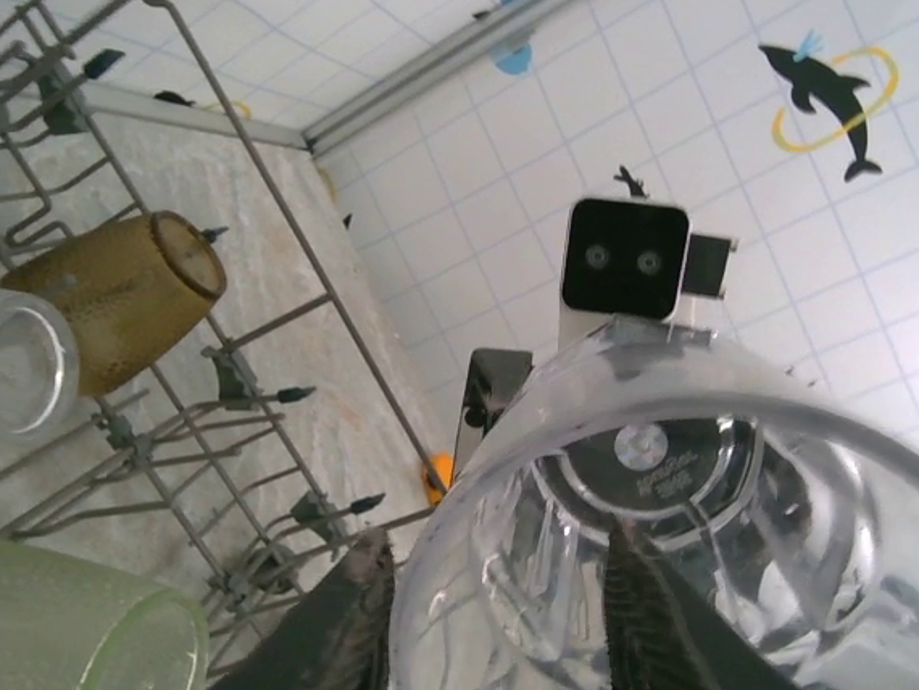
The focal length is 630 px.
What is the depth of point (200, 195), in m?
0.549
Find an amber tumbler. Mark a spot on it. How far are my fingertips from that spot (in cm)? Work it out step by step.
Where the fingertips would meet: pixel (500, 559), depth ≈ 9.6 cm
Amber tumbler: pixel (133, 282), depth ≈ 28.8 cm
Ahead = object depth - fingertip depth = 28.8 - 9.6 = 19.2 cm
Right of the fingertips ≈ -16.6 cm
Down from the fingertips ≈ -6.0 cm
Straight-line distance = sqrt(ahead^2 + right^2 + down^2) = sqrt(19.2^2 + (-16.6)^2 + (-6.0)^2) = 26.1 cm
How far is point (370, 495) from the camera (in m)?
0.592
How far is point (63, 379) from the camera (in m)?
0.244
